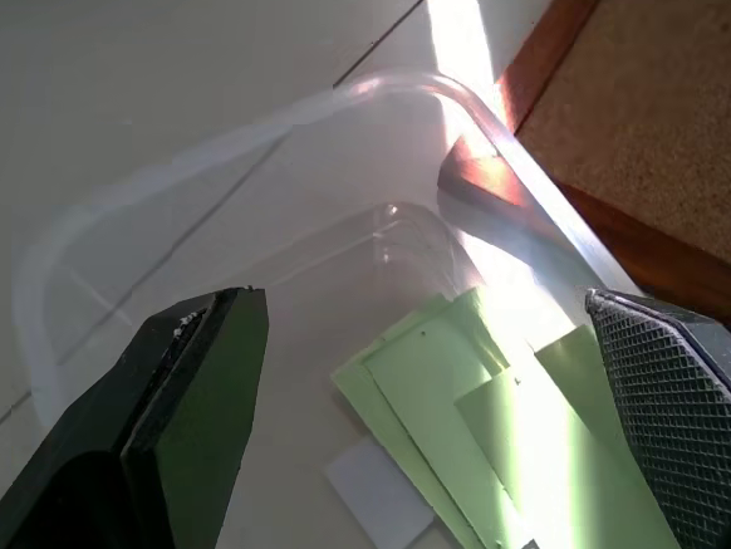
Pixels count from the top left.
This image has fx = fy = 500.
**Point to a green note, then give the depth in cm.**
[472, 405], 16.4 cm

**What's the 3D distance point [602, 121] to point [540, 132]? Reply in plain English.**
Point [540, 132] lies at a distance from point [602, 121] of about 2.6 cm.

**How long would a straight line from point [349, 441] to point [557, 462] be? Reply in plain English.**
The vector from point [349, 441] to point [557, 462] has a length of 6.6 cm.

